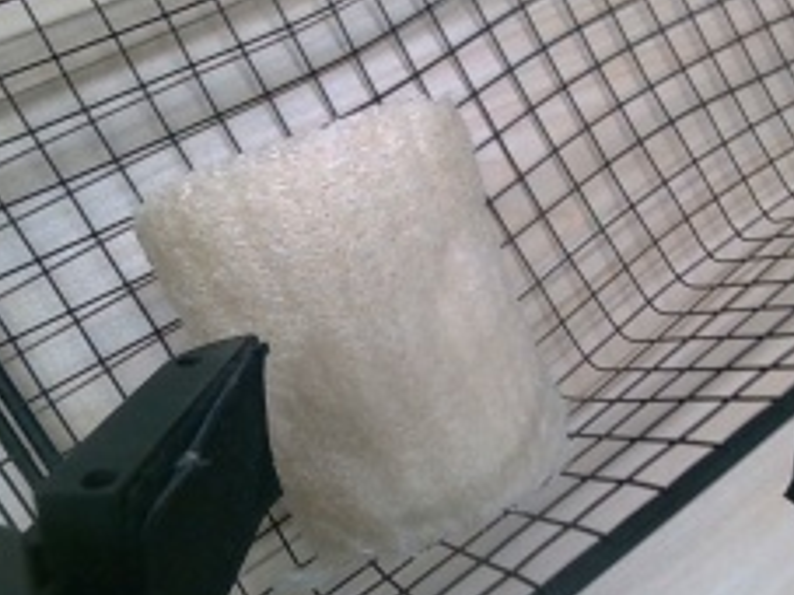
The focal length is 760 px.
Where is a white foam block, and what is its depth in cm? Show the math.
Position in the image: (358, 323)
Edges: (287, 141), (433, 542)
Apparent size = √((433 − 287)² + (542 − 141)²) = 427 px
Real size ≈ 7.2 cm
Depth = focal length × real size ÷ apparent size = 760 × 7.2 ÷ 427 = 12.8 cm
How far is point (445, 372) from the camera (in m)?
0.131
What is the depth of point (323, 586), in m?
0.182
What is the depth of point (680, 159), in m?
0.228
